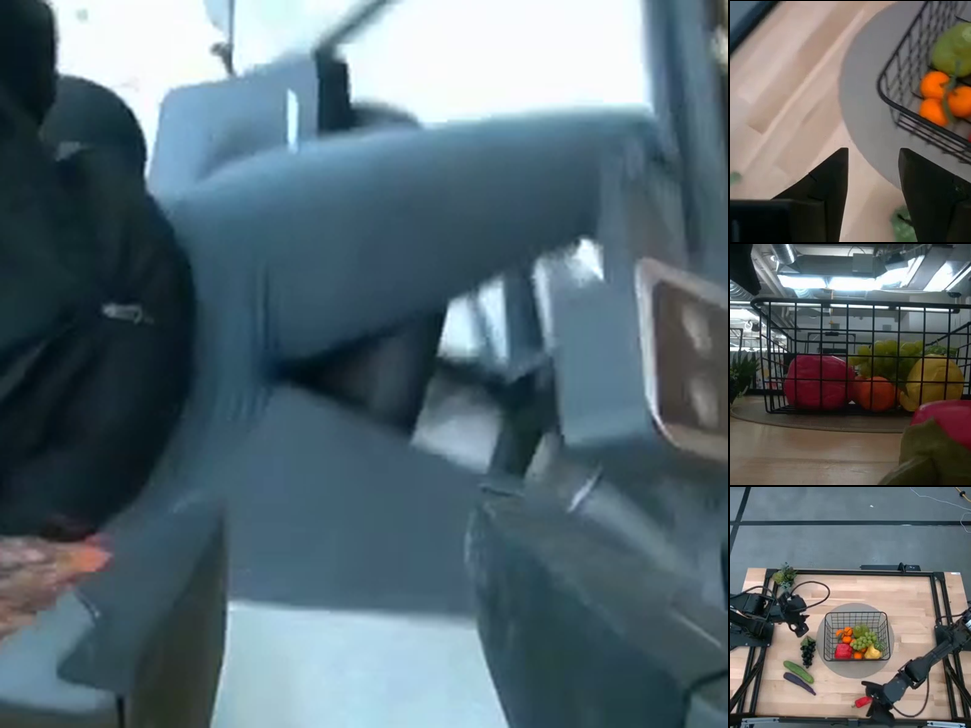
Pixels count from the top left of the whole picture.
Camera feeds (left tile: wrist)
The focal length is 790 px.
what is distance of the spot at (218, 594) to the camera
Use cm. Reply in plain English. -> The z-distance from the camera to the spot at (218, 594) is 8.7 cm.
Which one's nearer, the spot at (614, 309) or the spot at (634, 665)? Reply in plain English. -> The spot at (614, 309) and the spot at (634, 665) differ in depth, and the closer of them is the spot at (634, 665).
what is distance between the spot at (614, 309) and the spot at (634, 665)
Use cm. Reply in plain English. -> A string stretched from the spot at (614, 309) to the spot at (634, 665) would measure 13.4 cm.
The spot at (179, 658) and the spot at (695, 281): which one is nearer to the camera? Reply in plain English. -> Looking at the spot at (179, 658) and the spot at (695, 281), the camera sits closer to the spot at (179, 658).
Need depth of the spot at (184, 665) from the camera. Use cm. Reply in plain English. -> The image puts the spot at (184, 665) at a depth of 7.0 cm.
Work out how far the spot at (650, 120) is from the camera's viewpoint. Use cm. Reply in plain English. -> The depth of the spot at (650, 120) is 25.7 cm.
